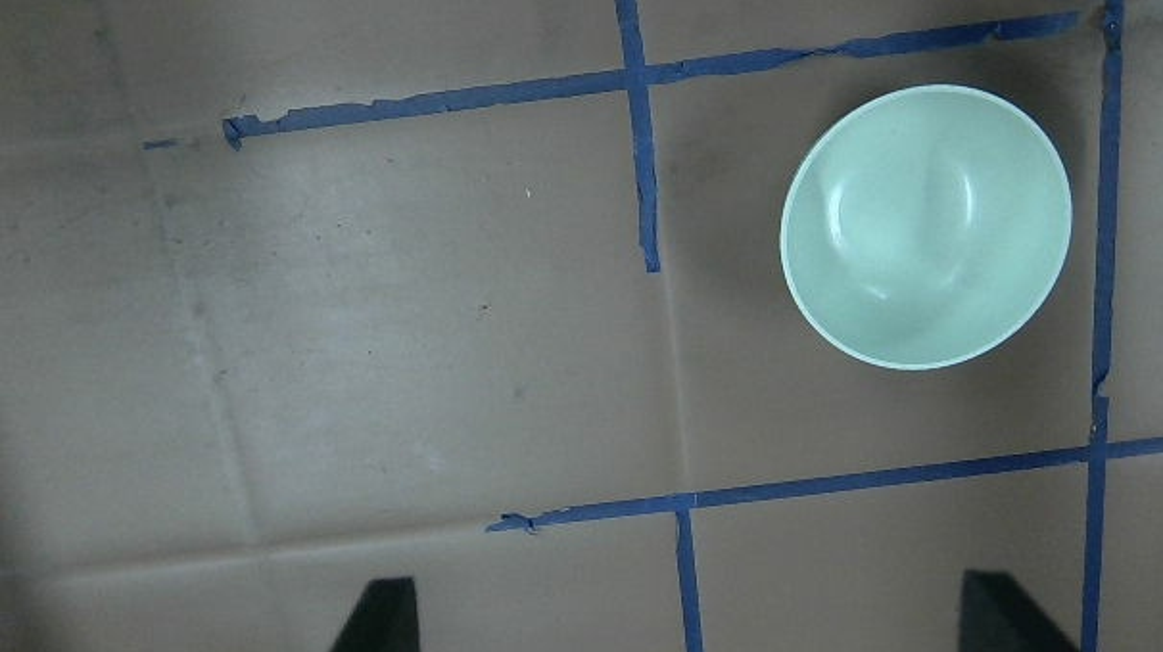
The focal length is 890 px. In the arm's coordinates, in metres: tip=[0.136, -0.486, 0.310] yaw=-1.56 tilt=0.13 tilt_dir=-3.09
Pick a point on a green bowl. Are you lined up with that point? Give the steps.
Green bowl: at (927, 208)
Going straight down, the gripper lands at: (639, 256)
Gap right in the image ≈ 0.149 m
Gap up in the image ≈ 0.024 m
Image right, in the arm's axes = (cos(yaw), sin(yaw)) = (cos(-1.56), sin(-1.56)) = (0.011, -1.000)
Image up, in the arm's axes = (-sin(yaw), cos(yaw)) = (1.000, 0.011)
Move = gap right × image right + gap up × image up = 0.149 × (0.011, -1.000) + 0.024 × (1.000, 0.011) = (0.026, -0.149) m
Goal = tip + move = (0.136, -0.486) + (0.026, -0.149) = (0.162, -0.635) m
Distance to move = √(0.026² + (-0.149)²) = 0.151 m
Lined up (within 0.02 m)? 0.151 ≥ 0.02, so no
